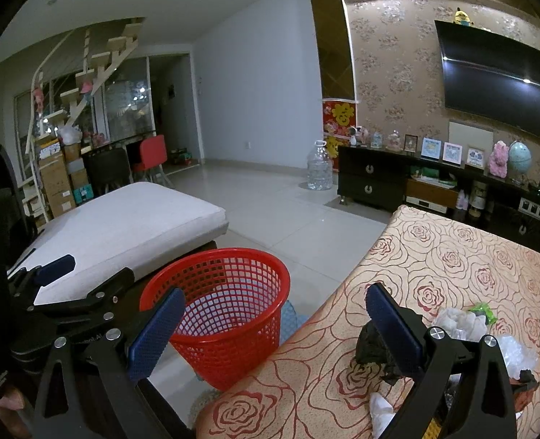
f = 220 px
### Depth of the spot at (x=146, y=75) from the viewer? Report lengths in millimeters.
About 2590 mm from the camera.

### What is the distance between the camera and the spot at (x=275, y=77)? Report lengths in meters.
Looks like 2.071 m.

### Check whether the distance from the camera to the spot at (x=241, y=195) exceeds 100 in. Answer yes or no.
no

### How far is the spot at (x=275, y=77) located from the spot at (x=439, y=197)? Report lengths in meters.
Around 1.984 m, point to point.

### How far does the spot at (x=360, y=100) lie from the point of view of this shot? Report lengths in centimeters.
Approximately 157.8 cm.

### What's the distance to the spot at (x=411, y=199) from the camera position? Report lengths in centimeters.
Estimated at 124.0 cm.

